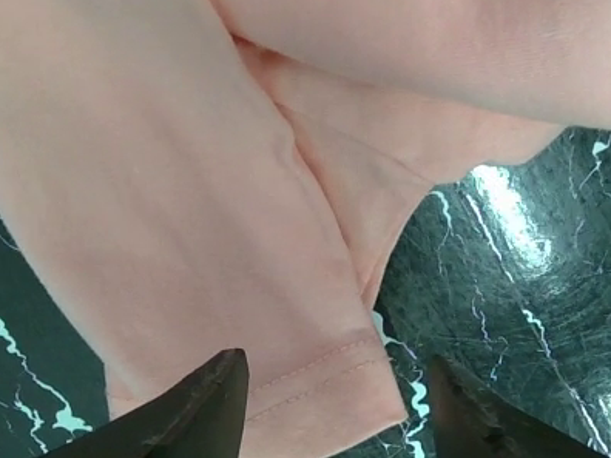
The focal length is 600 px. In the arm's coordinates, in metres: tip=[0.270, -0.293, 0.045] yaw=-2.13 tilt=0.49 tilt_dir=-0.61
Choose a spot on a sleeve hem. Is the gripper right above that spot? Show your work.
Sleeve hem: at (313, 401)
Spot straight below the gripper: (336, 337)
Offset right in the image ≈ -0.006 m
Offset up in the image ≈ -0.018 m
Image right, in the arm's axes = (cos(yaw), sin(yaw)) = (cos(-2.13), sin(-2.13)) = (-0.531, -0.848)
Image up, in the arm's axes = (-sin(yaw), cos(yaw)) = (0.848, -0.531)
Move = offset right × image right + offset up × image up = -0.006 × (-0.531, -0.848) + (-0.018) × (0.848, -0.531) = (-0.012, 0.015) m
Target = tip + move = (0.270, -0.293) + (-0.012, 0.015) = (0.258, -0.278) m
Distance to move = √((-0.012)² + 0.015²) = 0.019 m
Lined up (within 0.02 m)? 0.019 < 0.02, so yes
